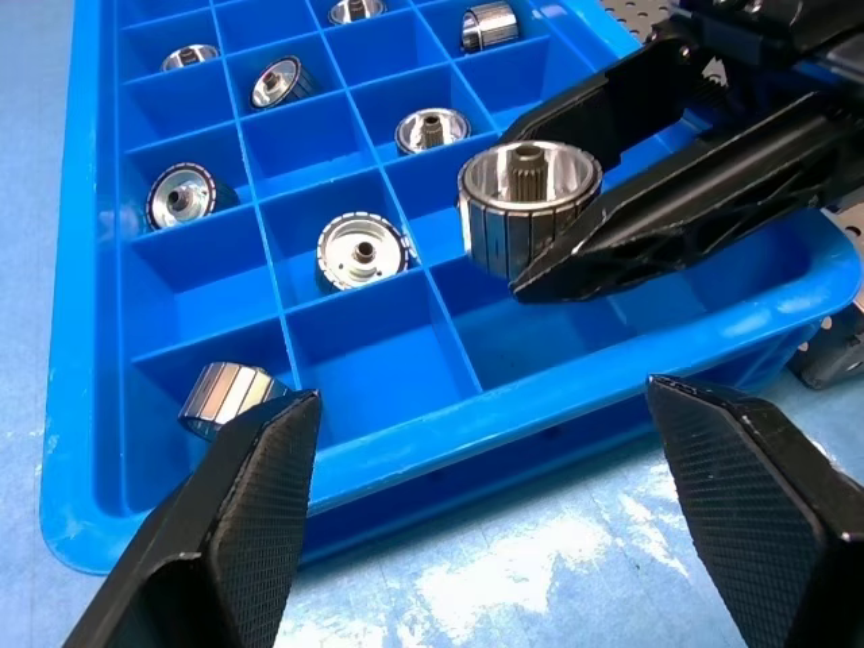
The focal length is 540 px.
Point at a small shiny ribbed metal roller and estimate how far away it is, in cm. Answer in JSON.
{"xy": [528, 203], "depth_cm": 13.8}
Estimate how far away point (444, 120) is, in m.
0.232
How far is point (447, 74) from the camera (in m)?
0.237
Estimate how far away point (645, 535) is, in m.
0.169
